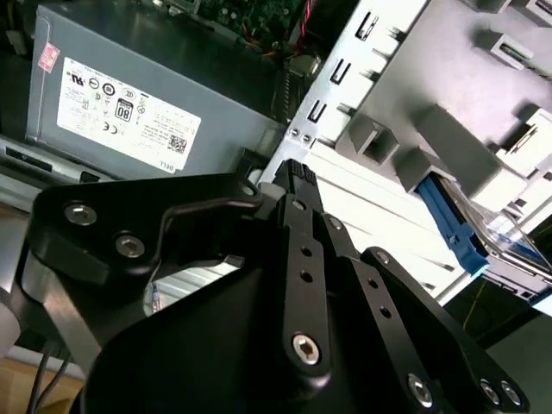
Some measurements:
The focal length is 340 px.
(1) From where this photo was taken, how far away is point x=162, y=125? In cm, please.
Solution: Roughly 19.8cm.
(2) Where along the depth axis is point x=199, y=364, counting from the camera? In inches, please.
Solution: About 2.4in.
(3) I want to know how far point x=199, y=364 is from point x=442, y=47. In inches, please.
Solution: Roughly 13.5in.
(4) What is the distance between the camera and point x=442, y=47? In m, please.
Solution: Around 0.308m.
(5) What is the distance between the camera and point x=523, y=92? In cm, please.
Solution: Roughly 32.4cm from the viewpoint.
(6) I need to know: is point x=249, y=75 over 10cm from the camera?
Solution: Yes
